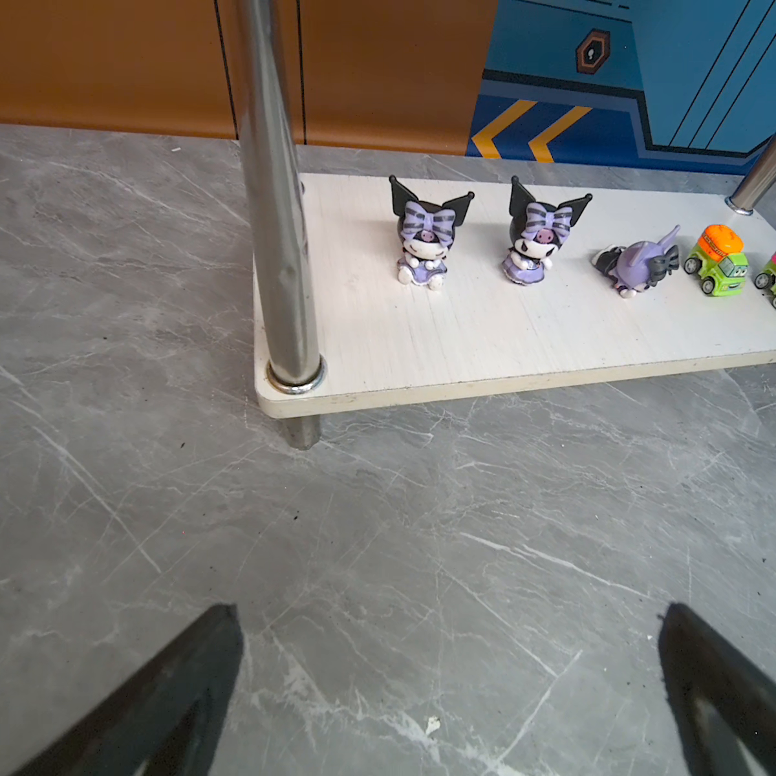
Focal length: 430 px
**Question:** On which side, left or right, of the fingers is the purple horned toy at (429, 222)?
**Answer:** left

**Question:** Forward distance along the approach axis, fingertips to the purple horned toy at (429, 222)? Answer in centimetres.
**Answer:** 20.8

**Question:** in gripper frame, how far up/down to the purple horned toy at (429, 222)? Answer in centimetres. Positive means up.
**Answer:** 5.0

